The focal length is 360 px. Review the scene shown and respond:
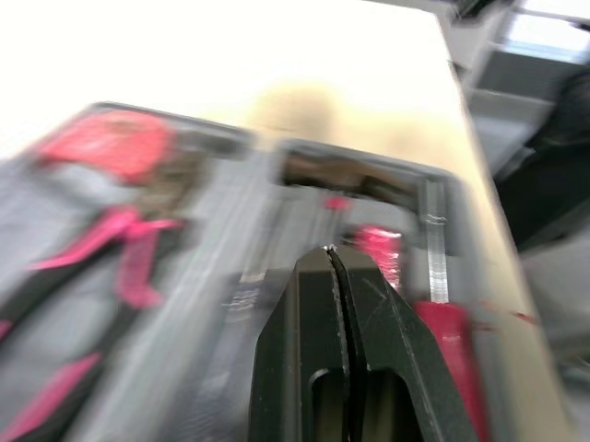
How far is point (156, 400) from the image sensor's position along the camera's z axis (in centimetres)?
10.9

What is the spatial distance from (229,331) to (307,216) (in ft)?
0.23

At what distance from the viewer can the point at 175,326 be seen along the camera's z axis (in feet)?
0.41

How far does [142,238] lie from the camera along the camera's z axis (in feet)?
0.50

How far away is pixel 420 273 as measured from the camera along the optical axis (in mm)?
163

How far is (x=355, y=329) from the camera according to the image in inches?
2.46

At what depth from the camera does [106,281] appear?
0.14 m

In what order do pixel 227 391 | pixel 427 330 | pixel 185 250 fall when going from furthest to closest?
pixel 185 250, pixel 227 391, pixel 427 330

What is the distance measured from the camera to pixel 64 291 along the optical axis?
0.13 metres

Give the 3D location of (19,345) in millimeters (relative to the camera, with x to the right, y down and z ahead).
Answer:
(-92, 39, 118)

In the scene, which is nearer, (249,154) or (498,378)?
(498,378)

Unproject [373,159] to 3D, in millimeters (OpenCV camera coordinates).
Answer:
(45, -40, 216)

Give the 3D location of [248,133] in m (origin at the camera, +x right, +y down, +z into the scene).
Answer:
(-0.033, -0.060, 0.235)

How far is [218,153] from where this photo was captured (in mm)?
208

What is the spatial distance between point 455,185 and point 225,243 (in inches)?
5.36

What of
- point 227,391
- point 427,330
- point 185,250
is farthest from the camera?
point 185,250

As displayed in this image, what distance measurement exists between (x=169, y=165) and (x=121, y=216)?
0.150 feet

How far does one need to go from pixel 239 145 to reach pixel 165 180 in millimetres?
54

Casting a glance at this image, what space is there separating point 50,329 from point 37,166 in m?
0.10

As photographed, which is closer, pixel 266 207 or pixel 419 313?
pixel 419 313

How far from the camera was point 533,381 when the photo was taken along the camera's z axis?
145mm

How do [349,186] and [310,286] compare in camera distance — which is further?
[349,186]

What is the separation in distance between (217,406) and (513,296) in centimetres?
14.5
